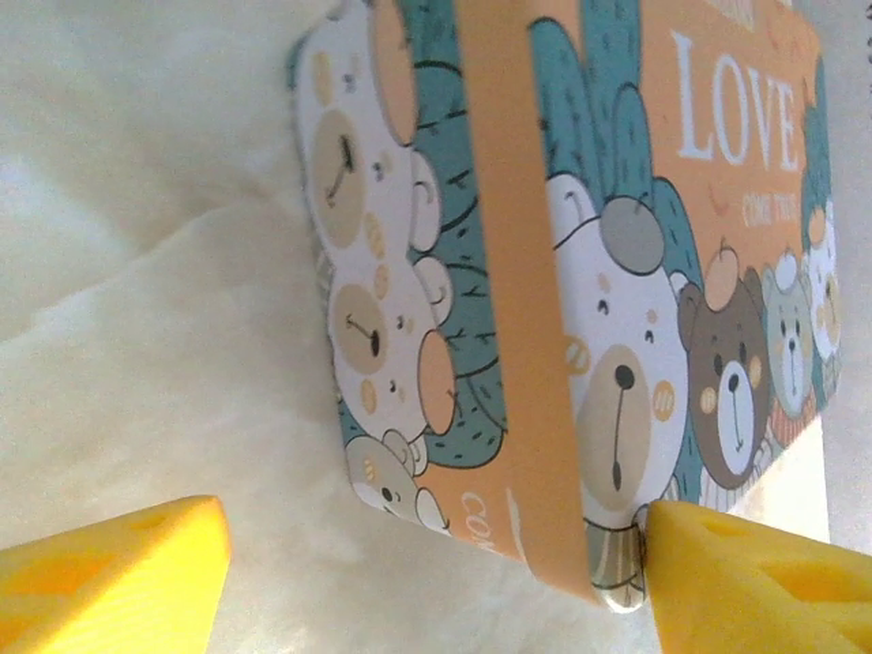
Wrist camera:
Query: which way to nudge the arm for the orange bear-printed box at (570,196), left or right
Use a full sentence.
Result: The side of the gripper that the orange bear-printed box is on is the right.
Query: What's the forward offset of the orange bear-printed box from the fingertips along the tool axis? A rough figure will do. Use a full sentence.
Result: The orange bear-printed box lies ahead of the gripper tips, along the gripper axis, by 1 cm.
